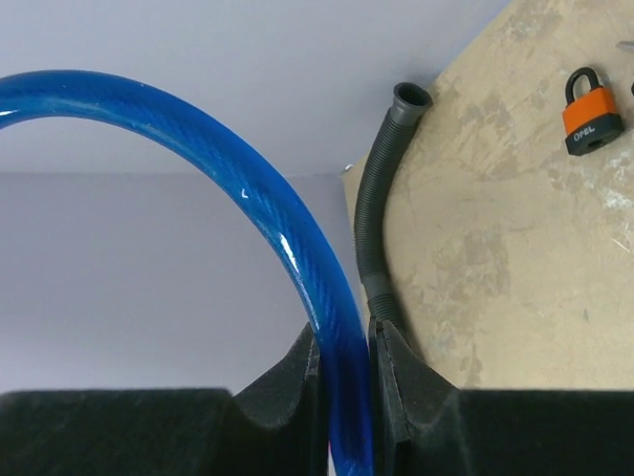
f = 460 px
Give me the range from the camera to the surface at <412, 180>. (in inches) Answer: 26.1 inches.
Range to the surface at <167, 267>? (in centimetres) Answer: 79.1 centimetres.
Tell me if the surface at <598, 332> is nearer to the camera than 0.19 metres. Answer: No.
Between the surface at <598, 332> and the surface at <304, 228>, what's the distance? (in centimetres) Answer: 38.4 centimetres.
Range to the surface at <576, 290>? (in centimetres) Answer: 40.3 centimetres.
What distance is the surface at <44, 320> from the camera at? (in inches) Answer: 28.3 inches.
